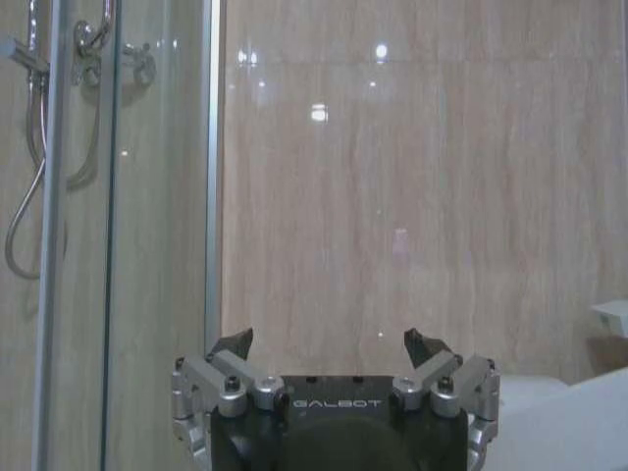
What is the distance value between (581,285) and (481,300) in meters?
0.266

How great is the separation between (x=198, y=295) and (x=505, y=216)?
809mm

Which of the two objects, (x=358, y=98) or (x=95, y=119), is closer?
(x=95, y=119)

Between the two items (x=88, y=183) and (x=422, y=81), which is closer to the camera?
(x=88, y=183)

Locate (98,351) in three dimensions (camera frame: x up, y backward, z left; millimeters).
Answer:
(-117, -456, 309)

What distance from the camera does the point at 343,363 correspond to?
2.759 feet

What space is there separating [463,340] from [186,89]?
0.832 m

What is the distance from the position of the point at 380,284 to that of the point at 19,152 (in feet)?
3.428

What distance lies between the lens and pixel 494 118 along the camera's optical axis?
2.821ft

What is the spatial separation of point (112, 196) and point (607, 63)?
118.7 centimetres

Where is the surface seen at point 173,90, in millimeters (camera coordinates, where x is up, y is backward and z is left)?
(235, -659, 294)

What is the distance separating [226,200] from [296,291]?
27.1 cm

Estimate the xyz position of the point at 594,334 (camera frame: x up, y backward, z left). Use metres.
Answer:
(-0.178, -0.821, -0.723)

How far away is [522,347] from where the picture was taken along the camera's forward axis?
828mm

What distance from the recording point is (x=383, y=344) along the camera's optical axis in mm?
840

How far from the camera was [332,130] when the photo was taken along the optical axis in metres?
0.878

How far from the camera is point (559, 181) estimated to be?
0.847m

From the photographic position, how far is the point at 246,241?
0.873m

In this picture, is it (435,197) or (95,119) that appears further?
(435,197)

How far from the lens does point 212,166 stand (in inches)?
34.34

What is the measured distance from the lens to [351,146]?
872mm
